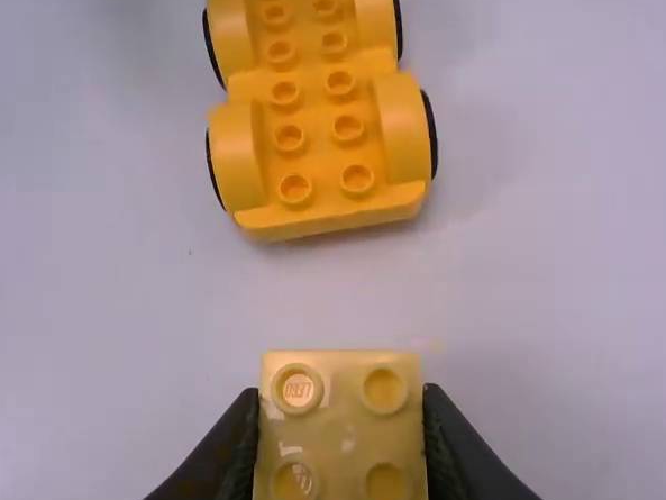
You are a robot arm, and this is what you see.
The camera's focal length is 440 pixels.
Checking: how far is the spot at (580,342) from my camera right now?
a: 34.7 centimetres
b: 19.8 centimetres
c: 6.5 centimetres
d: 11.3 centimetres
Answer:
d
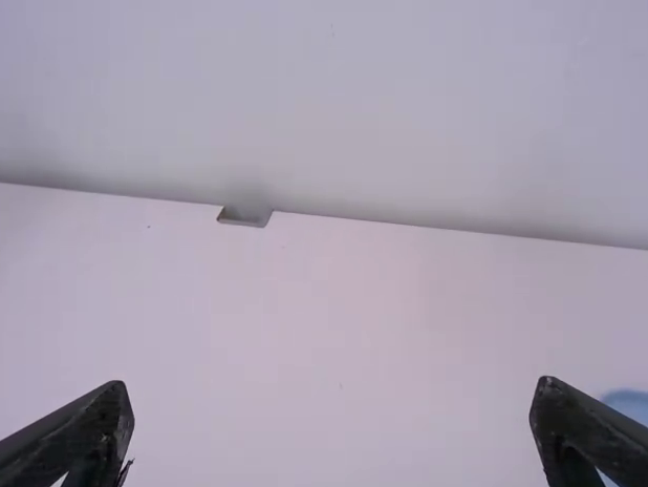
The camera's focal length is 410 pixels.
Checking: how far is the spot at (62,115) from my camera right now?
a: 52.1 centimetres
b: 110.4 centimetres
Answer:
a
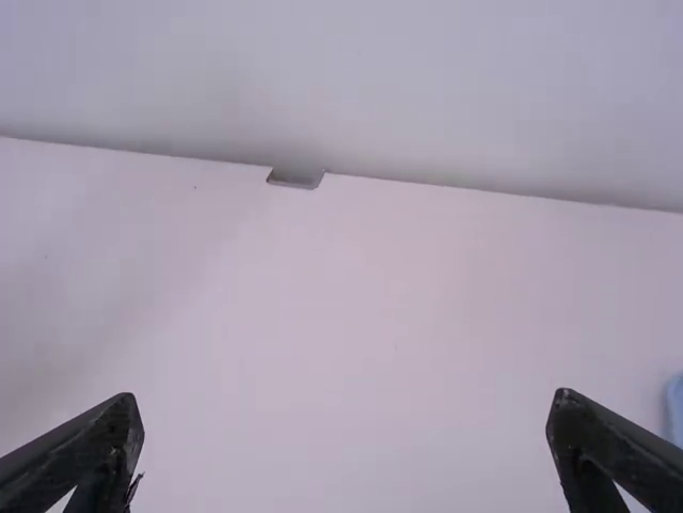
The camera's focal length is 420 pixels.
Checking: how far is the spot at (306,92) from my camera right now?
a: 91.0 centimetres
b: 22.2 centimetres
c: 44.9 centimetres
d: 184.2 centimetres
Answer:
c
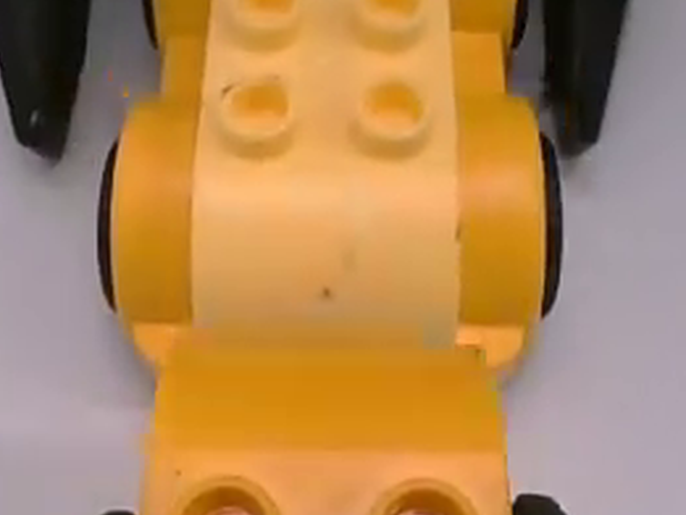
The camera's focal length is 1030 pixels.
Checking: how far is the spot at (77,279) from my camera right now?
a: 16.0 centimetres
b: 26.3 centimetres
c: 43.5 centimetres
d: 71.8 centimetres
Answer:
a
